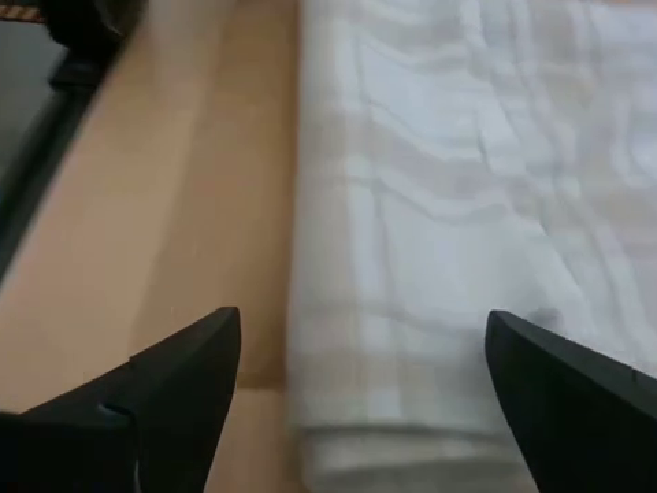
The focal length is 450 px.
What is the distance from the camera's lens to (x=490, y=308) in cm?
12.3

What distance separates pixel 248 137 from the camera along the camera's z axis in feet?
0.591

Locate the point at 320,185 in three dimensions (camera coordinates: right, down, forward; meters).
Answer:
(-0.002, -0.018, 0.128)

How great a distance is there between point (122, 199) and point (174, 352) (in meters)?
0.101

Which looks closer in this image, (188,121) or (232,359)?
(232,359)

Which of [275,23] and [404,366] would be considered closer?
[404,366]

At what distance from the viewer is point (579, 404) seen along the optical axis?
74 mm

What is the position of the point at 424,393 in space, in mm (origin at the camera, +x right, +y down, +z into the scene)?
(22, 34, 102)

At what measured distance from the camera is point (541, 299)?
0.434 ft

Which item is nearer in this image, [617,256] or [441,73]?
[617,256]

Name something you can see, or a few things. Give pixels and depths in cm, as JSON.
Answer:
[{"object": "towel", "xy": [501, 206], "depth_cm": 15.3}]

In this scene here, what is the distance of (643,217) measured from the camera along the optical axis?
6.37 inches

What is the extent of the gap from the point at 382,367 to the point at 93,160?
13.7 cm

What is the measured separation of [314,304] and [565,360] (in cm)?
5.5

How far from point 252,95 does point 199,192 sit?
6.0 centimetres

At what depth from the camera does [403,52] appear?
0.614ft

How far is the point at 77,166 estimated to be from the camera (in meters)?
0.167

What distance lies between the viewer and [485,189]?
156 mm
